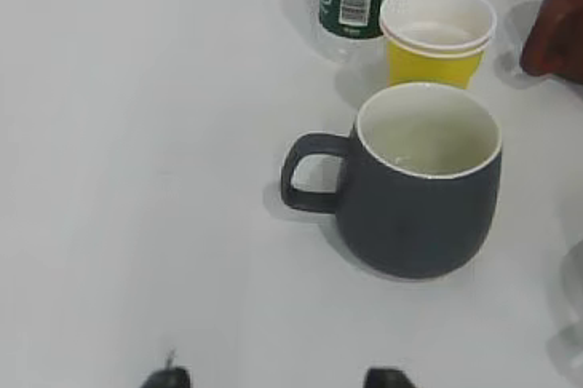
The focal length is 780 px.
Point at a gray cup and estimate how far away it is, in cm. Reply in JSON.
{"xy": [414, 176], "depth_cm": 39.0}
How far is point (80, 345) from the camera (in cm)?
41.1
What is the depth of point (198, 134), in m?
0.533
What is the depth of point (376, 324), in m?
0.422
